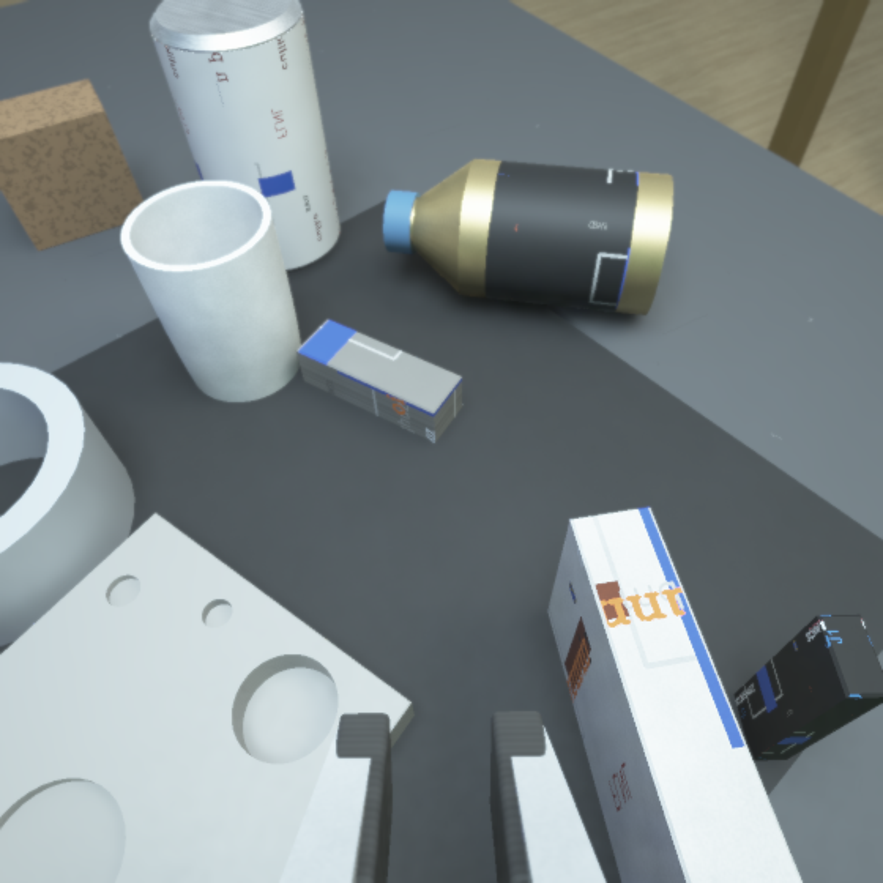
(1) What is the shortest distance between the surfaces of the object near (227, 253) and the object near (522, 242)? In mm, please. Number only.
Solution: 55
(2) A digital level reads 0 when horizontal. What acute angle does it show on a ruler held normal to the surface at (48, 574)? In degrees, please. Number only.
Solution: 0
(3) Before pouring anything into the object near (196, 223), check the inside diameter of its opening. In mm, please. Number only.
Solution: 53
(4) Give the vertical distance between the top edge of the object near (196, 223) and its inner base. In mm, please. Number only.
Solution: 71
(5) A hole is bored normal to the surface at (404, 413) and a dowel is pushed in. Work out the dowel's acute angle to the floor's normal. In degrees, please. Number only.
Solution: 90
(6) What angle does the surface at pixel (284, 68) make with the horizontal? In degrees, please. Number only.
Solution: 90
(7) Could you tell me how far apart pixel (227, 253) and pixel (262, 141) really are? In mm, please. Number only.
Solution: 53
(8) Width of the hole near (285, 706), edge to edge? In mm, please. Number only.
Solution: 35
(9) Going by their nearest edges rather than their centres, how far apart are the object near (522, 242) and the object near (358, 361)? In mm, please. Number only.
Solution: 49
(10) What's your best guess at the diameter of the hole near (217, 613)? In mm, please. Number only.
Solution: 11
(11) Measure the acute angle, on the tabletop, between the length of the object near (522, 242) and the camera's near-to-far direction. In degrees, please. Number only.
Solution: 77
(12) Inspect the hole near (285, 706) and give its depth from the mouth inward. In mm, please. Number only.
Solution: 14
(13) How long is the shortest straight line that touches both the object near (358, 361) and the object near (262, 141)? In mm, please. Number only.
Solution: 64
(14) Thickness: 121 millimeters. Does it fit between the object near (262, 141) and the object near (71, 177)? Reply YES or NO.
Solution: NO
